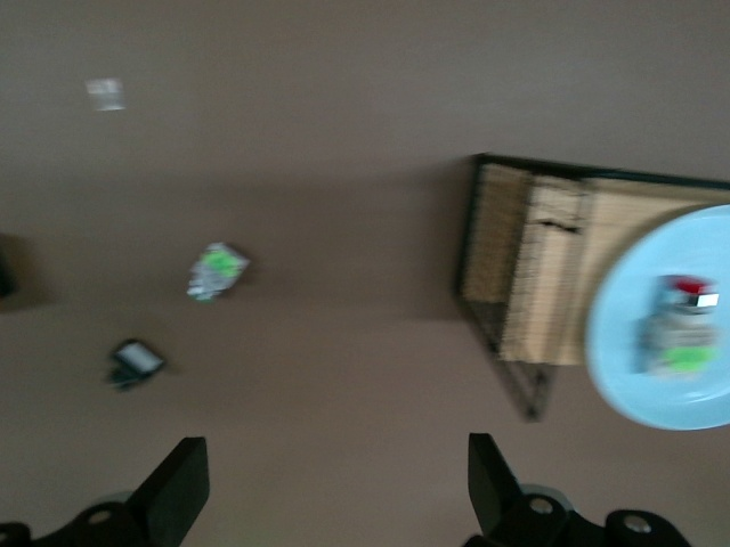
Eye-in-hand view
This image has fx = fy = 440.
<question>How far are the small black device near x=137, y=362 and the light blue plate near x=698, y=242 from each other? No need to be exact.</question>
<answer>557 millimetres.</answer>
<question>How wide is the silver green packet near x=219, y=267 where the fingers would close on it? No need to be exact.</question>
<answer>43 millimetres.</answer>
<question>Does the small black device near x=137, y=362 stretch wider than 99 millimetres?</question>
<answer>Nope.</answer>
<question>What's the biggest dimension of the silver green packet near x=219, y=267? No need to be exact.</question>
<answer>70 millimetres.</answer>
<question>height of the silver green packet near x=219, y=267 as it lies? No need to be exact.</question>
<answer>26 millimetres.</answer>
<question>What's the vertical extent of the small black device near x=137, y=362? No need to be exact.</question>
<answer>30 millimetres.</answer>
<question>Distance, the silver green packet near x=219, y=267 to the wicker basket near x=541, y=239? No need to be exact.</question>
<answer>321 millimetres.</answer>
